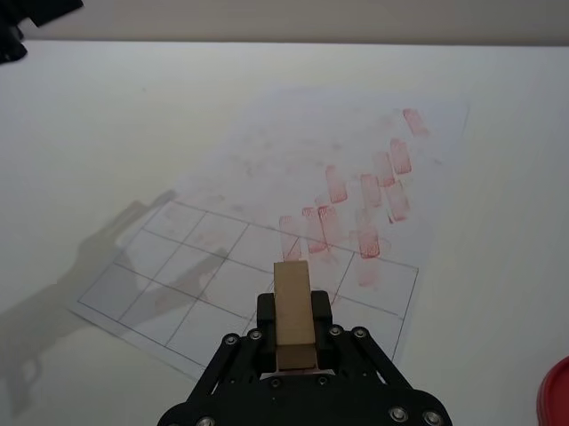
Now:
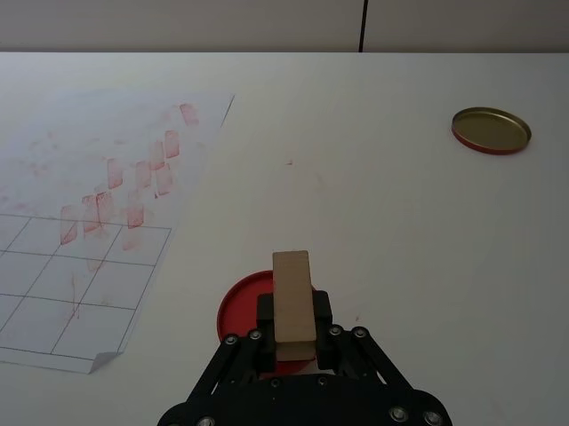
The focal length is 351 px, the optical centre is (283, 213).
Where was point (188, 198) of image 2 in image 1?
[434, 230]
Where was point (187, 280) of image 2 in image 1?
[451, 344]
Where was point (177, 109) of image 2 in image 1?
[400, 115]
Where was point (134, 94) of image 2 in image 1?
[345, 94]
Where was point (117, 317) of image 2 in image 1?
hidden
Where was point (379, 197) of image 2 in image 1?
out of view
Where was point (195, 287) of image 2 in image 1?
[464, 359]
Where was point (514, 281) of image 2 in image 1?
out of view
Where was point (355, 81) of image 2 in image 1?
out of view
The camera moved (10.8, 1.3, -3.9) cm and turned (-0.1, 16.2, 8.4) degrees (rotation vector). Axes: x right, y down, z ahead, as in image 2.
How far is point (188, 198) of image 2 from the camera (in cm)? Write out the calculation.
Same point in image 1: (434, 230)
Lens distortion: small
Corrected for the turn = (434, 230) rotated by (0.1, -16.2, -8.4) degrees = (328, 215)
Shift in x = 328 - 188 = 140 px
Pixels from centre = 328 - 283 = 45 px
Depth = (focal length * move right - pixels from centre * move ahead) / shift = (351 * 10.8 - 45 * (-3.9)) / 140 = (3790.8 - (-175.5)) / 140 = 3966.3 / 140 = 28.3 cm
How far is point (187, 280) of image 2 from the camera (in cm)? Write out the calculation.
Same point in image 1: (451, 344)
Lens distortion: small
Corrected for the turn = (451, 344) rotated by (0.1, -16.2, -8.4) degrees = (356, 315)
Shift in x = 356 - 187 = 169 px
Pixels from centre = 356 - 283 = 73 px
Depth = (focal length * move right - pixels from centre * move ahead) / shift = (351 * 10.8 - 73 * (-3.9)) / 169 = (3790.8 - (-284.7)) / 169 = 4075.5 / 169 = 24.1 cm
